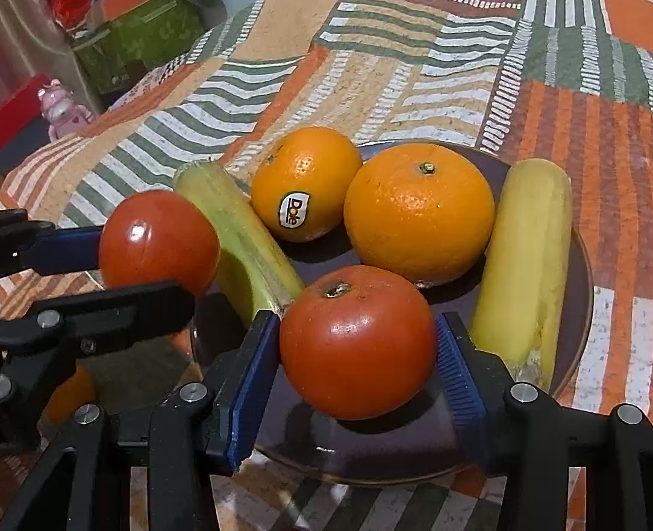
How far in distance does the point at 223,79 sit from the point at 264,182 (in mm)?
268

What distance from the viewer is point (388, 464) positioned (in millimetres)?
121

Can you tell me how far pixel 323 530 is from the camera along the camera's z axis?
0.120 metres

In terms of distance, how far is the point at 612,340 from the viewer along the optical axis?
128 mm

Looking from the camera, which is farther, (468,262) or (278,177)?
(278,177)

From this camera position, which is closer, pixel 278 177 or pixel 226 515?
pixel 226 515

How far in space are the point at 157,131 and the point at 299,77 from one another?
152 millimetres

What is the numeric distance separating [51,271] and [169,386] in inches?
3.39

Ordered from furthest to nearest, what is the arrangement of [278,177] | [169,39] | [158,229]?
1. [169,39]
2. [278,177]
3. [158,229]

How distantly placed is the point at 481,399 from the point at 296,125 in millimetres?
265

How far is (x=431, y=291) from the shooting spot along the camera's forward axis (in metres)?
0.171

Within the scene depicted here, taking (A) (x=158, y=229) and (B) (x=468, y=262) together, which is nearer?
(A) (x=158, y=229)

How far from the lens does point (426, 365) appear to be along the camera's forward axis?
10.7cm

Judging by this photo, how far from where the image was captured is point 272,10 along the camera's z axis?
0.391 m

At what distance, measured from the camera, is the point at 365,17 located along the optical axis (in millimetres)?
329

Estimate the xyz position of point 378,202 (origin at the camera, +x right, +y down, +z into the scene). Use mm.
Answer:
(21, -25, 149)

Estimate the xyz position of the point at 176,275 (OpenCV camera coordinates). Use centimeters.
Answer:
(-5.0, 0.4, 11.6)

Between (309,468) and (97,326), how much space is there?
0.088m

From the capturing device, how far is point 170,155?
32.2 cm

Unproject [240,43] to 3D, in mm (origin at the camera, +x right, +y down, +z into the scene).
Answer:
(-114, -277, 402)

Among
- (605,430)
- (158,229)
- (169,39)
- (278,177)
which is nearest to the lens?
(605,430)

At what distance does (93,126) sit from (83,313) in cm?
36.5

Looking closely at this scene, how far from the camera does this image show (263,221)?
7.28 inches
